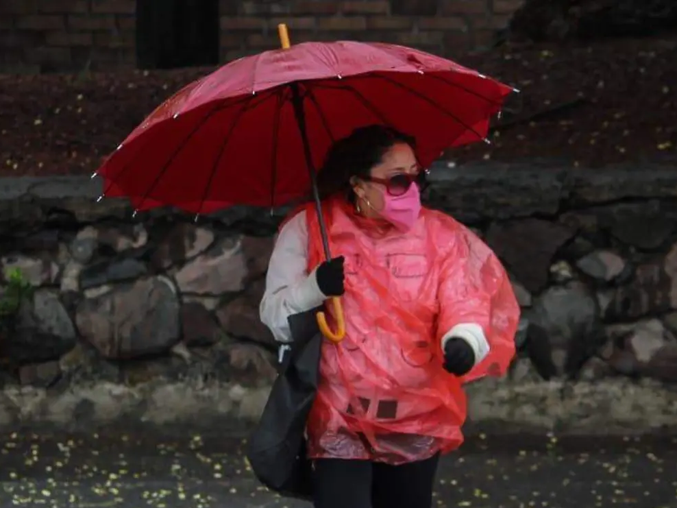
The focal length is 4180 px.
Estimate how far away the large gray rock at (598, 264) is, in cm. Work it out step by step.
Edges: (575, 264), (626, 264)
Physical size ≈ 28.1 cm
Size in pixels = 626 - 575 = 51 px
Depth = focal length · physical size / size in pixels = 4180 · 28.1 / 51 = 2303.1 cm
